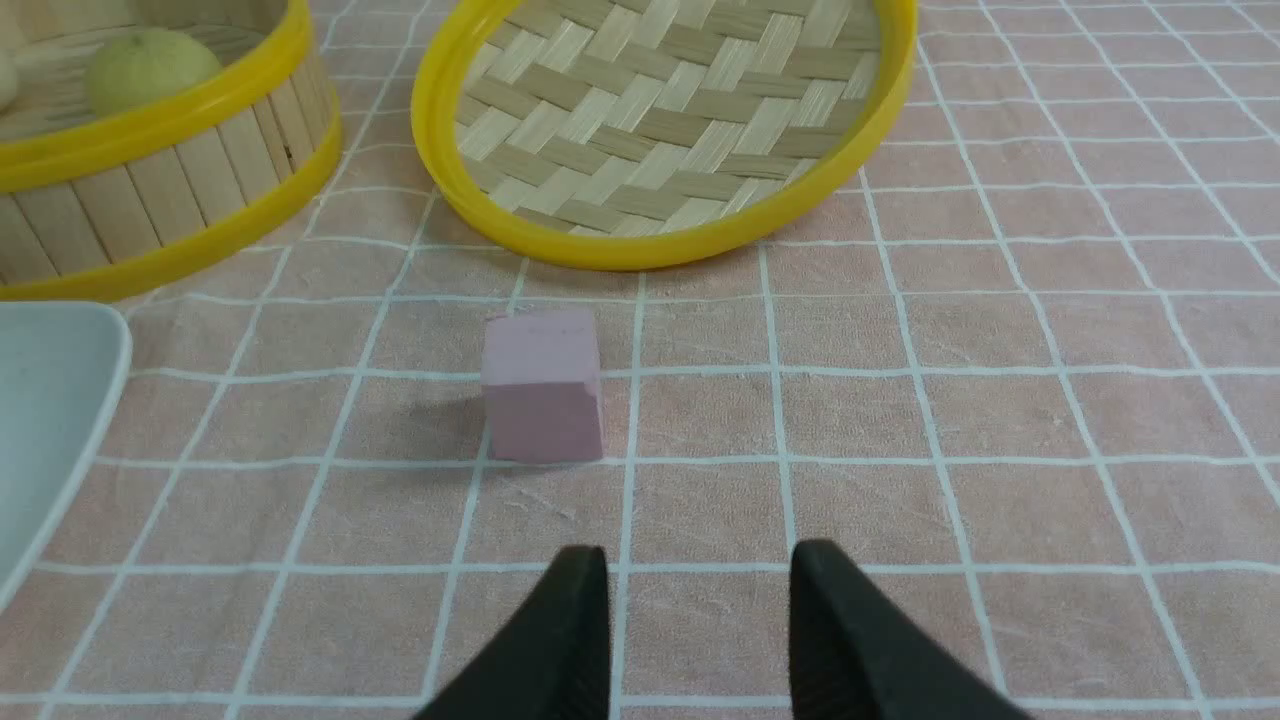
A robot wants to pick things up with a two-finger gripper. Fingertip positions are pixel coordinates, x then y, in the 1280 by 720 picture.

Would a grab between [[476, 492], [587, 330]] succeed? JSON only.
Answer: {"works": true}

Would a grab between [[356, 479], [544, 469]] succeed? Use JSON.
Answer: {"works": false, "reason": "finger_hits_object"}

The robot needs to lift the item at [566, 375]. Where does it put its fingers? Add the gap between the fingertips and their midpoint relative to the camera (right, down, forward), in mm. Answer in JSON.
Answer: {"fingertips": [[462, 412], [637, 403]], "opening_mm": 56, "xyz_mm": [-34, 10, 288]}

